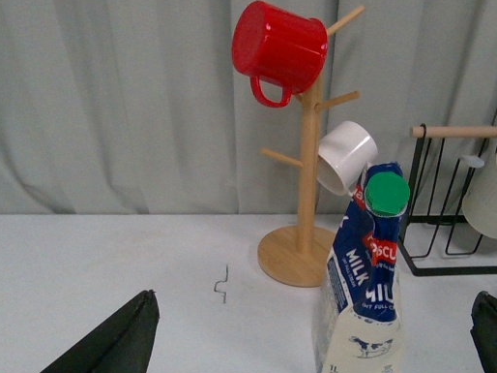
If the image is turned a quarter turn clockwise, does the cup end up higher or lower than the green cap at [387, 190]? higher
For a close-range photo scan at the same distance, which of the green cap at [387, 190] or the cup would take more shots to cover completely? the cup
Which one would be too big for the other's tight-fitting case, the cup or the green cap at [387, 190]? the cup
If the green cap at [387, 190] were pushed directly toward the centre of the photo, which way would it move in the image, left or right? left
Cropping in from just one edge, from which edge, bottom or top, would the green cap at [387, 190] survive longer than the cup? top
